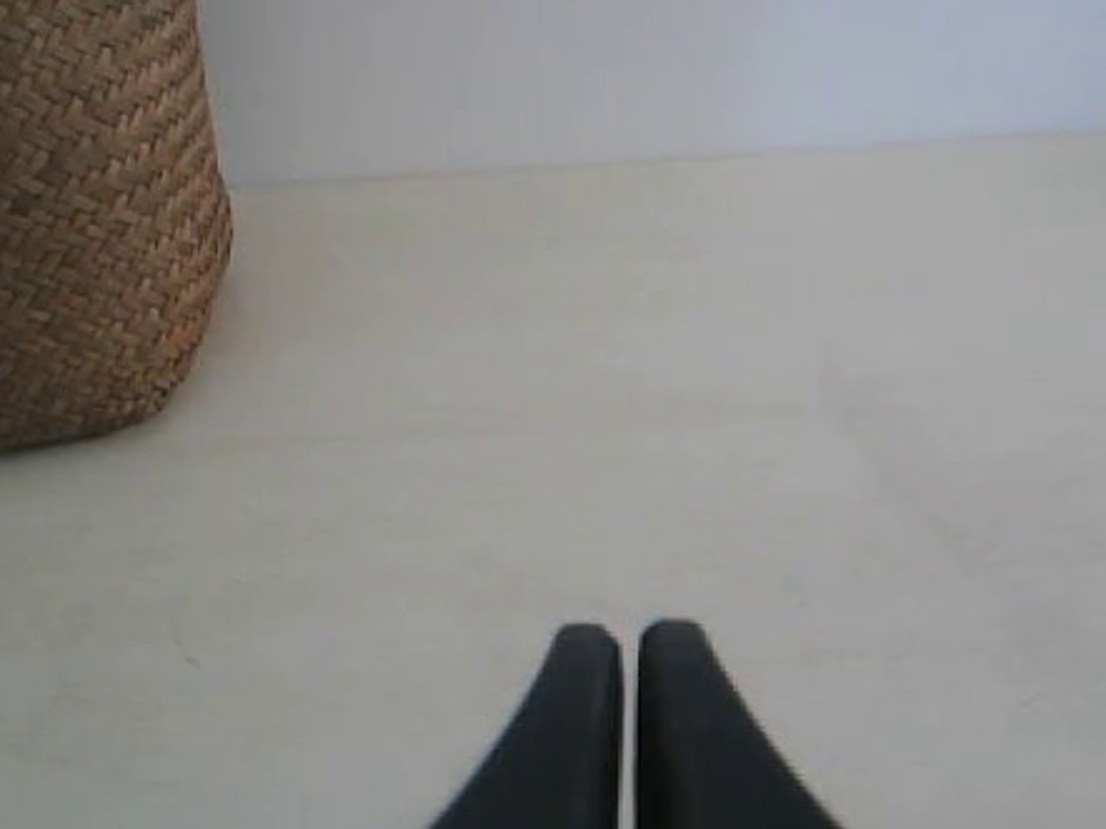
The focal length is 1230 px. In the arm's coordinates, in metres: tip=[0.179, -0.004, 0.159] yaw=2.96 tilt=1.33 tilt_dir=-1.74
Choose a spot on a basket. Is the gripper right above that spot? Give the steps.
Basket: at (18, 133)
Going straight down, the gripper lands: below the picture
Offset right in the picture ~ -0.204 m
Offset up in the picture ~ 0.304 m
Picture right, in the arm's axes = (cos(yaw), sin(yaw)) = (cos(2.96), sin(2.96)) = (-0.984, 0.181)
Picture up, in the arm's axes = (-sin(yaw), cos(yaw)) = (-0.181, -0.984)
Move = offset right * picture right + offset up * picture up = -0.204 * (-0.984, 0.181) + 0.304 * (-0.181, -0.984) = (0.146, -0.336) m
Goal = tip + move = (0.179, -0.004) + (0.146, -0.336) = (0.325, -0.340) m
Distance to move = sqrt(0.146**2 + (-0.336)**2) = 0.366 m
Lined up (within 0.02 m)? 0.366 >= 0.02, so no
